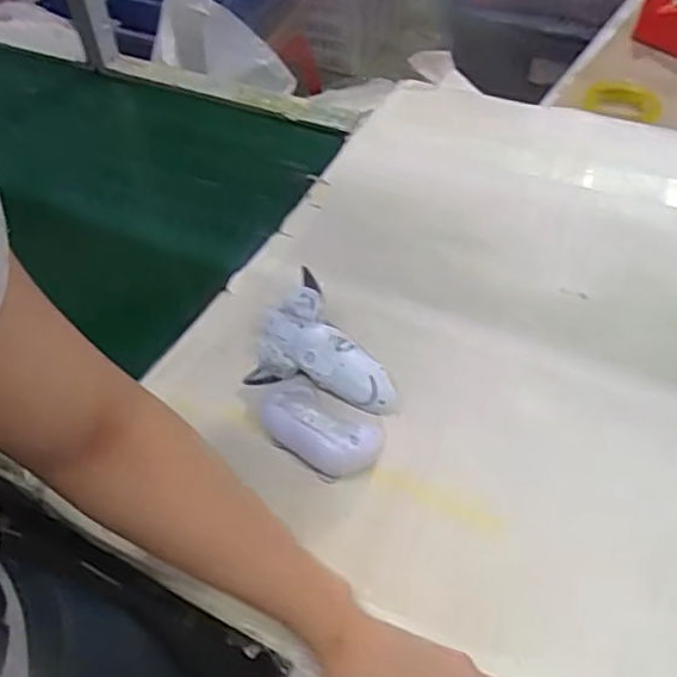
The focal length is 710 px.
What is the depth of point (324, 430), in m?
0.635
